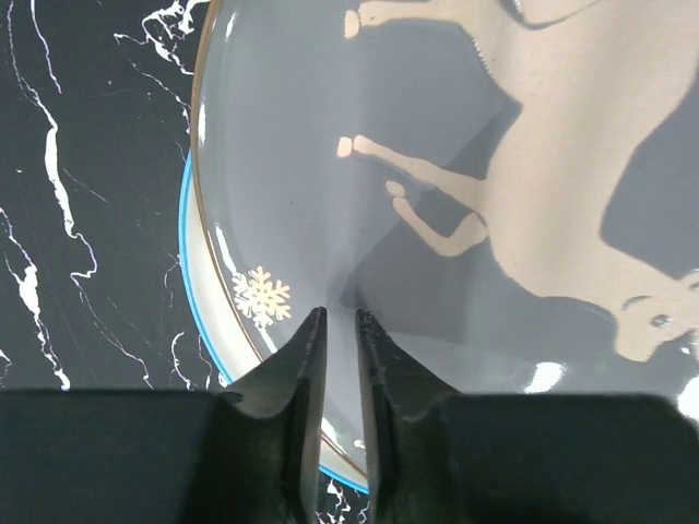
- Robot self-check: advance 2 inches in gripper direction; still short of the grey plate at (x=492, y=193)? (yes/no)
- No.
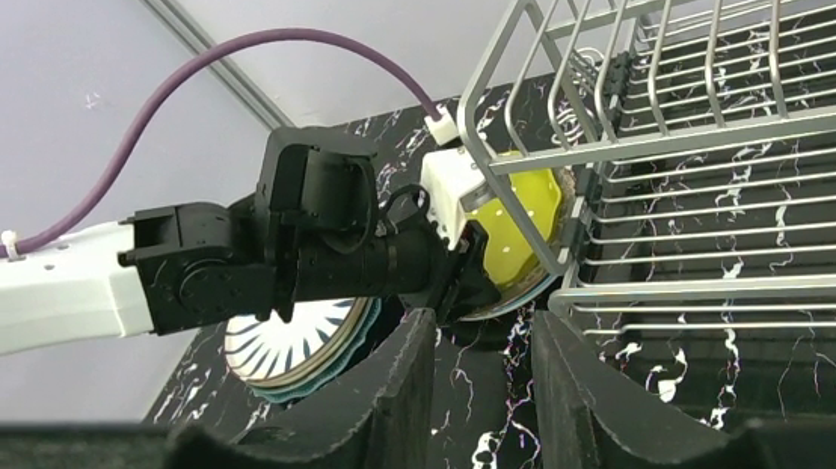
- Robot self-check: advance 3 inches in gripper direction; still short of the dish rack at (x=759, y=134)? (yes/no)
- Yes.
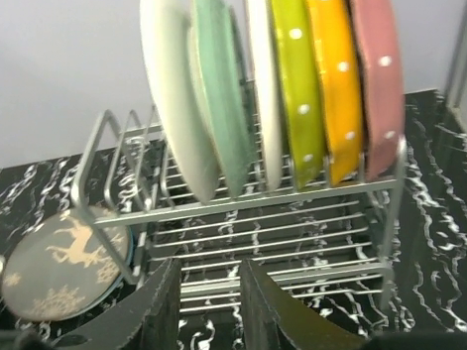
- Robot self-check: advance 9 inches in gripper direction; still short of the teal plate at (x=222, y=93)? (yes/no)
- No.
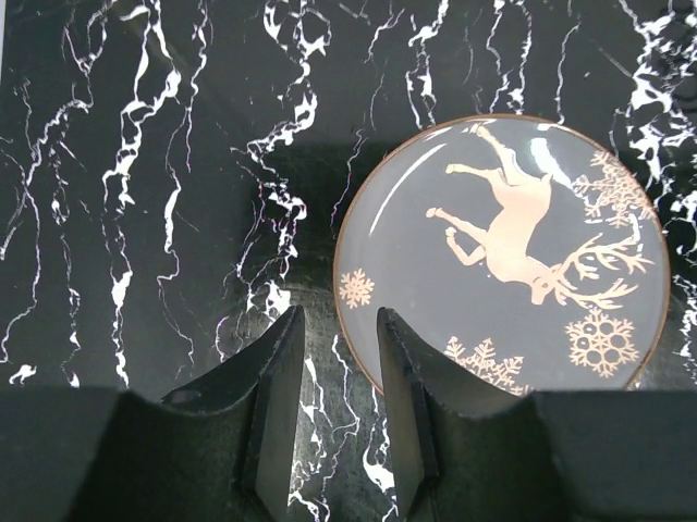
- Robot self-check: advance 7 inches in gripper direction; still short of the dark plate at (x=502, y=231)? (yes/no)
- No.
